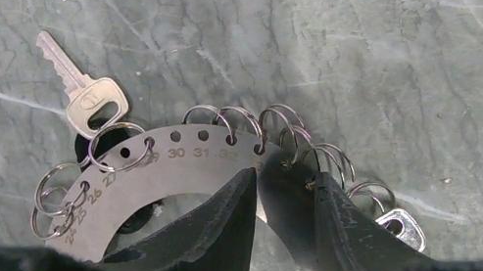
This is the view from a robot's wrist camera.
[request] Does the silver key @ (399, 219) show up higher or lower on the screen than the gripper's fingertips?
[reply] Lower.
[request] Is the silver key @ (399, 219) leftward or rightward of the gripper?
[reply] Right.
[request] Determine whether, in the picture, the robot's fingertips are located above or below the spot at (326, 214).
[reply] Above.
